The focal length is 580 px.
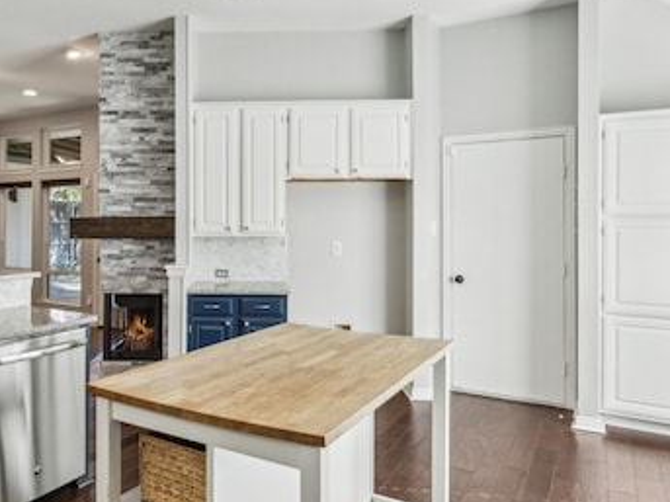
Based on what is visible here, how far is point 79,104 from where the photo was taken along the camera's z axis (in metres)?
7.53

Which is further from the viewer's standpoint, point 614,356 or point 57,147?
point 57,147

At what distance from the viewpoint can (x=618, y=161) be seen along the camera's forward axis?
167 inches

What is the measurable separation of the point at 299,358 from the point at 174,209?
275 cm

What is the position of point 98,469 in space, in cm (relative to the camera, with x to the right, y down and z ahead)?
(-77, 71, 181)

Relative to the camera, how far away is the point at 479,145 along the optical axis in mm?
4829

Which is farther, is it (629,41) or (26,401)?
(629,41)

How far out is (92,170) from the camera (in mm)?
7624

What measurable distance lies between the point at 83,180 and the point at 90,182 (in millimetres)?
157

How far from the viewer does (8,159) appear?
844 cm

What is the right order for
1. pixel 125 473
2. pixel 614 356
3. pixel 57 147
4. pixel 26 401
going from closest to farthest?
pixel 26 401
pixel 125 473
pixel 614 356
pixel 57 147

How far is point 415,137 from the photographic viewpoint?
15.2ft

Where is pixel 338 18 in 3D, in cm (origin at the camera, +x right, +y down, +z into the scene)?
(1, -189, 461)

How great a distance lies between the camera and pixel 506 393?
4.88 m

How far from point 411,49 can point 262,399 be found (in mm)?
3671

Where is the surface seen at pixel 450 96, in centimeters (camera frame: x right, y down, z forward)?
(92, -130, 491)

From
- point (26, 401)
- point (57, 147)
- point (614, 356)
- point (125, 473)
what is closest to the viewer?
point (26, 401)

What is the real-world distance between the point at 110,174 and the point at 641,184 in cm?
399

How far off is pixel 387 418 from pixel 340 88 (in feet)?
8.79

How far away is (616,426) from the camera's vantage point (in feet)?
14.5

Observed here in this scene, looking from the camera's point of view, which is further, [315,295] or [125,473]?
[315,295]

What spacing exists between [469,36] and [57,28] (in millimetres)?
3440

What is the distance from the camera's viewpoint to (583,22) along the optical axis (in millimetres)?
4202
